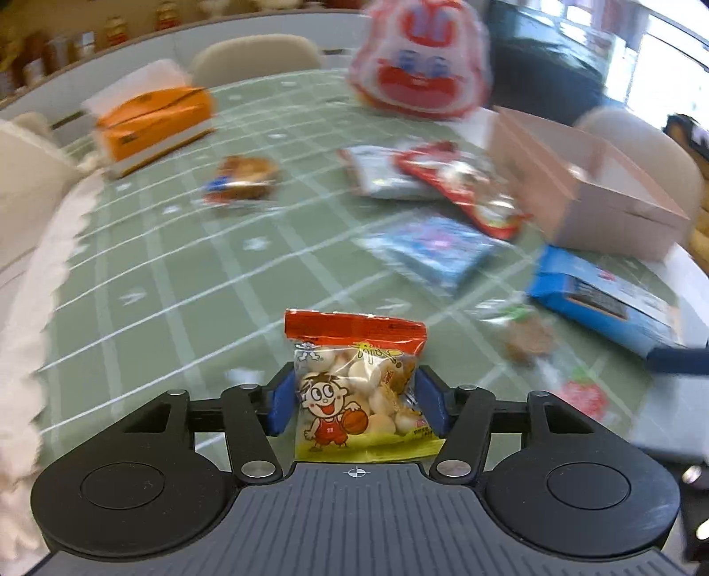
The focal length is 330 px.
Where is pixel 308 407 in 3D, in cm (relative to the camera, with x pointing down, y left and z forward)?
(4.5, 1.9, 12.5)

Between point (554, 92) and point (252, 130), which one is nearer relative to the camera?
point (252, 130)

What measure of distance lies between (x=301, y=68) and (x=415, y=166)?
2.305ft

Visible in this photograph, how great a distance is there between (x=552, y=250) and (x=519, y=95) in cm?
216.7

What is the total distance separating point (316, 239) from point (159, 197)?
0.18 m

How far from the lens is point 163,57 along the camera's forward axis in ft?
2.66

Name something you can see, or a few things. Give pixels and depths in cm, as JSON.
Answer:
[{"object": "small brown pastry", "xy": [244, 180], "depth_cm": 26.2}, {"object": "green checked tablecloth", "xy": [177, 266], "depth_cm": 21.5}, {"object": "light blue packet", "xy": [432, 248], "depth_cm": 22.0}, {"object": "red packet", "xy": [461, 186], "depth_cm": 26.5}, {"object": "silver packet", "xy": [377, 173], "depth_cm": 27.5}, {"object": "orange tissue box", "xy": [153, 122], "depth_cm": 30.9}]

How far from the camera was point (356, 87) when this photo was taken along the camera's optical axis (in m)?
0.42

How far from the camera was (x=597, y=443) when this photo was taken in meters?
0.06

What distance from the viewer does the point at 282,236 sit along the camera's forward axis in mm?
241

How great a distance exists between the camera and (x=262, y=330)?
0.18 m

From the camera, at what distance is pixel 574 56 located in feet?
4.32

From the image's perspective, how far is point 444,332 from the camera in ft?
0.62

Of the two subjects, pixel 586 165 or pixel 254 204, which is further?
pixel 586 165

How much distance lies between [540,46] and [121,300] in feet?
8.10

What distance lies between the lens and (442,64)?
380 mm

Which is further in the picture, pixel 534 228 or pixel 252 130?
pixel 252 130

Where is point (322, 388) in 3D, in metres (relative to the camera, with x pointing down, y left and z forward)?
(0.038, 0.013, 0.130)
